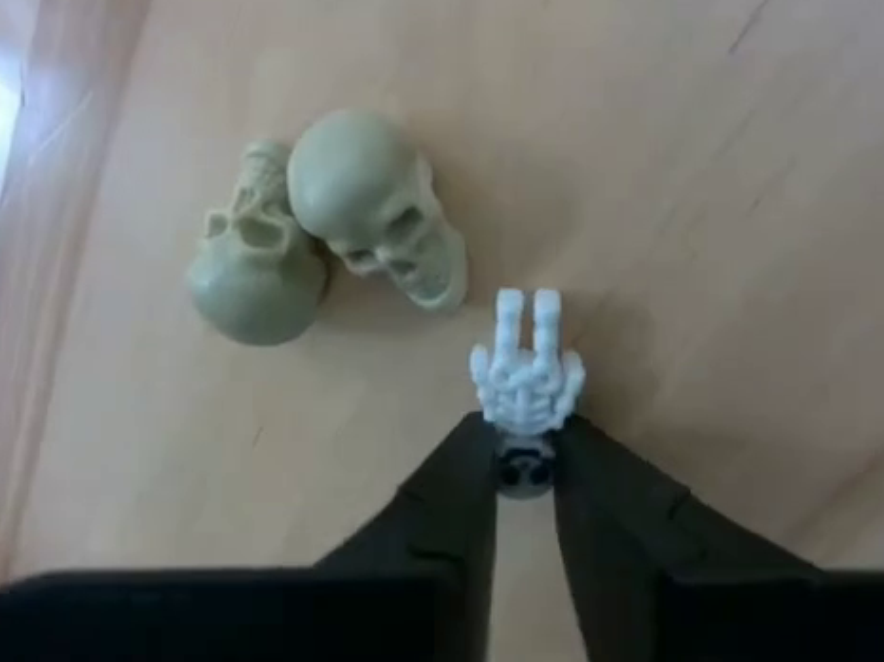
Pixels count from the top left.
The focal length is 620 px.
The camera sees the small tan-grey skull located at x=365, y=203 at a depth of 8.9 centimetres.
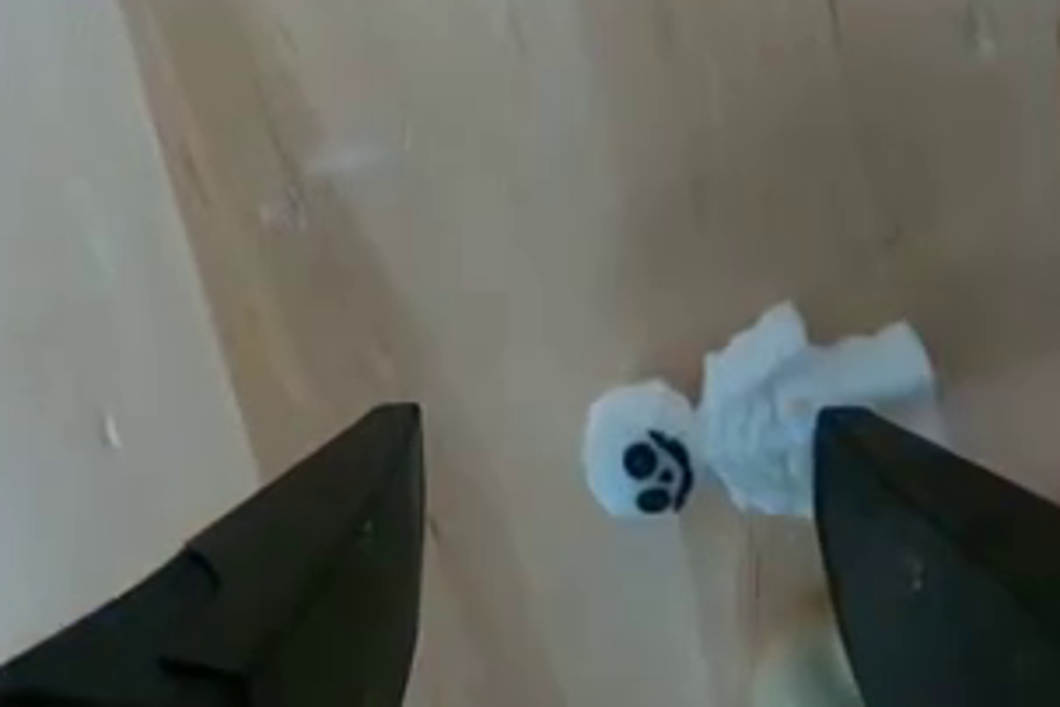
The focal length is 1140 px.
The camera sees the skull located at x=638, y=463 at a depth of 12.3 centimetres.
